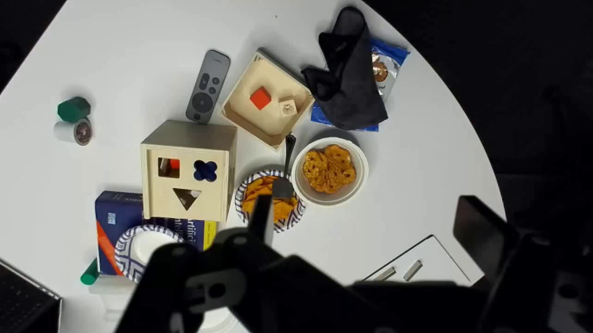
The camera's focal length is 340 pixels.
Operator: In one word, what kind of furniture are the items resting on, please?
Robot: Table
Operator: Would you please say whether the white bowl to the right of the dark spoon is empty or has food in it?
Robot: It has food in it.
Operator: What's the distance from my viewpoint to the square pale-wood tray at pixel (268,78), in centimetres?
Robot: Roughly 65.0 centimetres.
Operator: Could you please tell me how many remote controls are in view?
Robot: There is one remote control.
